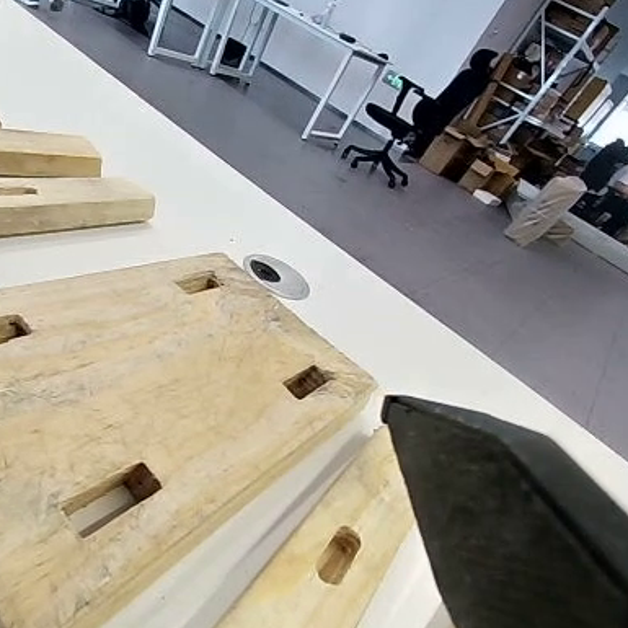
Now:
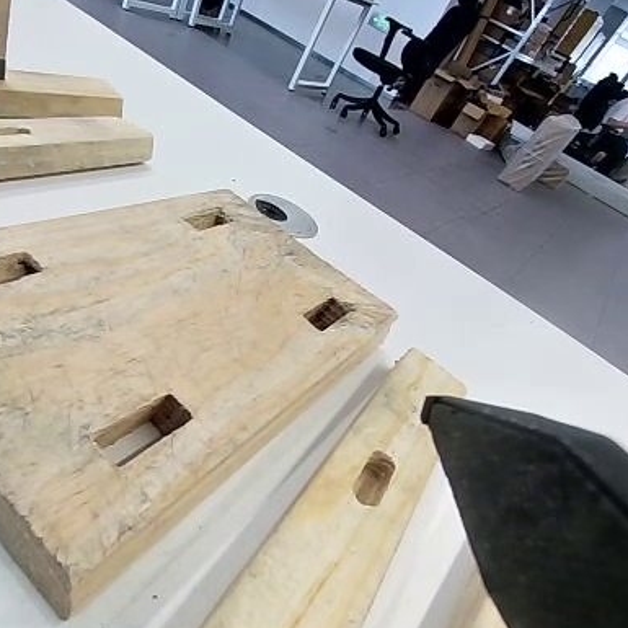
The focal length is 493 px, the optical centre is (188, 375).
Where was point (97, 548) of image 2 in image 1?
[52, 624]
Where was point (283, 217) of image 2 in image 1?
[276, 278]
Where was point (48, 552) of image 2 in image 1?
[3, 626]
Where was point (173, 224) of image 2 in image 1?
[164, 287]
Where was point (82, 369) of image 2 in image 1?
[58, 435]
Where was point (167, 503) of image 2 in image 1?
[127, 577]
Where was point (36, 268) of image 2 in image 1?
[26, 330]
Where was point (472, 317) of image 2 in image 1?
[456, 384]
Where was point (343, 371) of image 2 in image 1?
[319, 440]
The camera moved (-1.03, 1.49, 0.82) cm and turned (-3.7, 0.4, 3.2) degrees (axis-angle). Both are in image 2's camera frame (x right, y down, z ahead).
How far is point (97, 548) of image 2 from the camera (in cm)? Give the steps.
In image 1: (52, 624)
Lens distortion: small
With the camera's turn undone = (52, 624) rotated by (3.7, -0.4, -3.2) degrees = (65, 593)
Shift in y = 593 - 548 = 45 px
Pixels from centre = 593 - 375 = 218 px
Depth = (focal length · move down - pixels from centre · move ahead) / shift = (493 · 1.49 - 218 · 0.82) / 45 = (734.57 - 178.76) / 45 = 555.81 / 45 = 12.4 cm
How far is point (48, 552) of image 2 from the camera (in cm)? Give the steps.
In image 1: (3, 626)
Lens distortion: small
With the camera's turn undone = (3, 626) rotated by (3.7, -0.4, -3.2) degrees = (18, 597)
Shift in y = 597 - 552 = 45 px
Pixels from centre = 597 - 375 = 222 px
Depth = (focal length · move down - pixels from centre · move ahead) / shift = (493 · 1.49 - 222 · 0.82) / 45 = (734.57 - 182.04) / 45 = 552.53 / 45 = 12.3 cm
